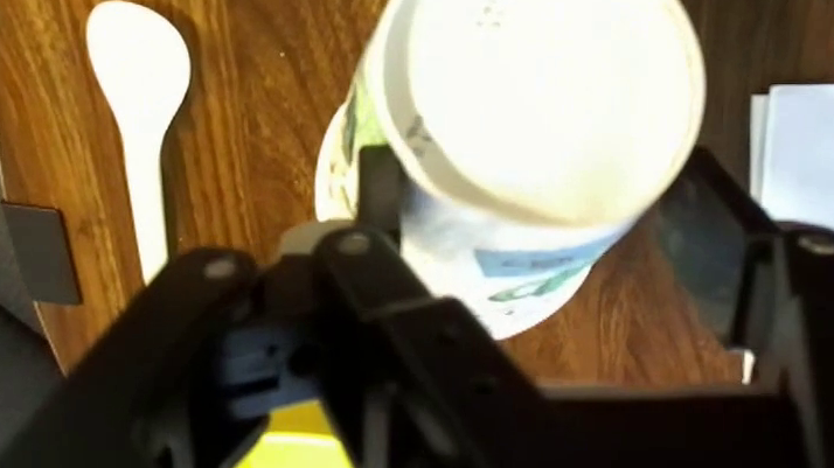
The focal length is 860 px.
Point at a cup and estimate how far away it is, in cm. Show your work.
Location: (526, 95)
Edge pixels: (380, 20), (651, 203)
Span in the image = sqrt((651 - 380)^2 + (203 - 20)^2) = 327 px
True span: about 5.9 cm
Distance from the camera = focal length * true span / span in the image = 860 * 5.9 / 327 = 15.5 cm
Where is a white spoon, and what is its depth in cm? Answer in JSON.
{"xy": [137, 48], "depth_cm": 29.1}
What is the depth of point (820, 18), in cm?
24.5
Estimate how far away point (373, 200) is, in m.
0.141
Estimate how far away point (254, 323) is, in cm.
11.4
